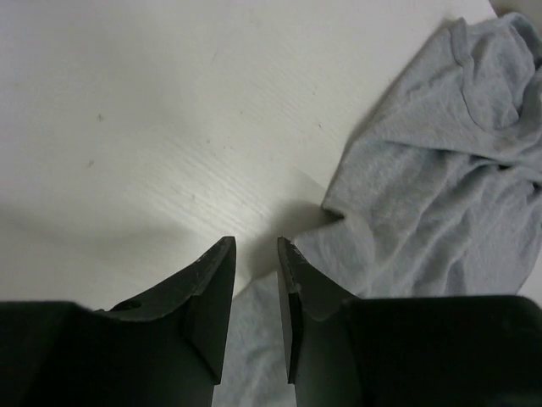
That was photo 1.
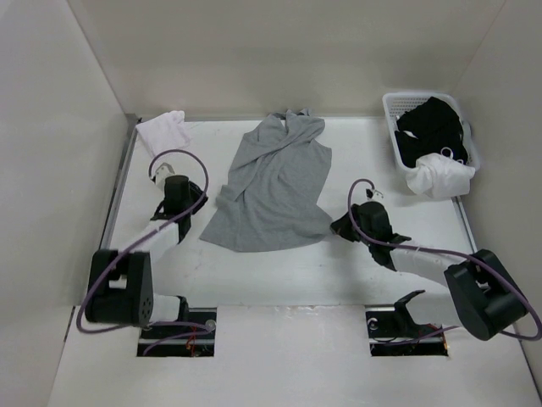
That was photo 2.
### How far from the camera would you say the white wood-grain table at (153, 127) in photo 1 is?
183 mm.

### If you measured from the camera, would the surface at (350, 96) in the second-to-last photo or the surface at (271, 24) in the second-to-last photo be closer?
The surface at (271, 24) in the second-to-last photo.

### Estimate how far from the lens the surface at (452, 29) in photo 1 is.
319 mm.

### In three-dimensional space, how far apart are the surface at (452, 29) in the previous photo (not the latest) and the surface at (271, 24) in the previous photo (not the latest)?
212 mm.

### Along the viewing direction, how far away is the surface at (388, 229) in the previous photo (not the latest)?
270 mm.

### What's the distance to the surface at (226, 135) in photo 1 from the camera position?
206 mm.

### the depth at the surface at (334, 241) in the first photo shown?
224 mm.

